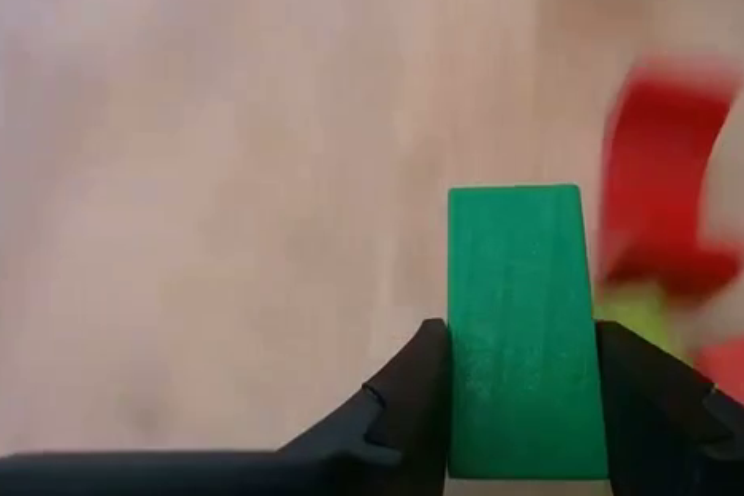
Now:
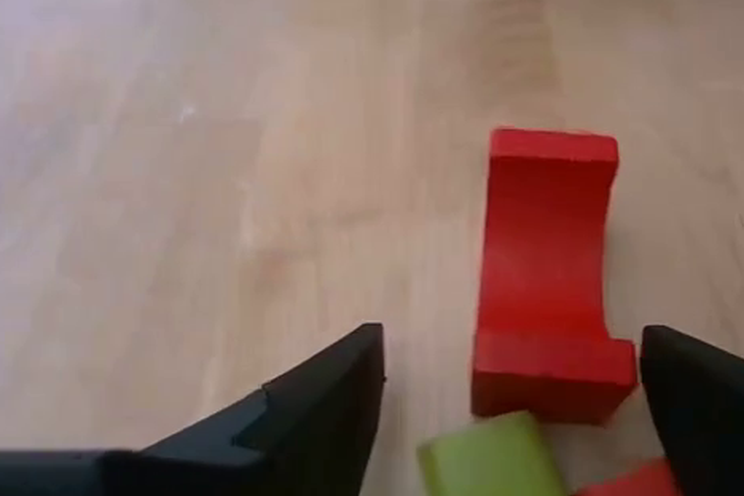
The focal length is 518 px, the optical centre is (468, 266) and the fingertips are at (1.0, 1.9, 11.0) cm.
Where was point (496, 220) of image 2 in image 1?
[623, 146]
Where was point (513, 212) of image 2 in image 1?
[638, 142]
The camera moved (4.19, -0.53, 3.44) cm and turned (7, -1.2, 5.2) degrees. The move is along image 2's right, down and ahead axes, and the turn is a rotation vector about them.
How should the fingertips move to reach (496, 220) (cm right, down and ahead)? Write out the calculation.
Match in image 1: (623, 146)
Lens distortion: small
Corrected for the turn = (623, 146) rotated by (-7, 1.2, -5.2) degrees = (623, 197)
Parallax in x = 623 - 496 = 127 px
Pixels from centre = 623 - 468 = 155 px
Depth = (focal length · move right - pixels from centre · move ahead) / parallax = (518 · 4.19 - 155 · 3.44) / 127 = (2170.42 - 533.2) / 127 = 1637.22 / 127 = 12.9 cm
Right of the camera = (x - centre x) · depth / focal length = (496 - 468) · 12.9 / 518 = 0.7 cm
Down from the camera = (y - centre y) · depth / focal length = (220 - 266) · 12.9 / 518 = -1.1 cm
Offset = (right, down, depth) - fingertips = (0.7, -1.1, 12.9) - (1.0, 1.9, 11.0) = (-0.3, -3.0, 1.9) cm
If I closed now, would that point be between the fingertips? no
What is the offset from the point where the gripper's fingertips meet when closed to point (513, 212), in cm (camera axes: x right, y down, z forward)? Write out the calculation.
Match in image 1: (638, 142)
Lens distortion: small
Corrected for the turn = (638, 142) rotated by (-7, 1.2, -5.2) degrees = (637, 192)
Parallax in x = 637 - 513 = 124 px
Pixels from centre = 637 - 468 = 169 px
Depth = (focal length · move right - pixels from centre · move ahead) / parallax = (518 · 4.19 - 169 · 3.44) / 124 = (2170.42 - 581.36) / 124 = 1589.06 / 124 = 12.8 cm
Right of the camera = (x - centre x) · depth / focal length = (513 - 468) · 12.8 / 518 = 1.1 cm
Down from the camera = (y - centre y) · depth / focal length = (212 - 266) · 12.8 / 518 = -1.3 cm
Offset = (right, down, depth) - fingertips = (1.1, -1.3, 12.8) - (1.0, 1.9, 11.0) = (0.1, -3.2, 1.8) cm
If I closed now, would that point be between the fingertips? no
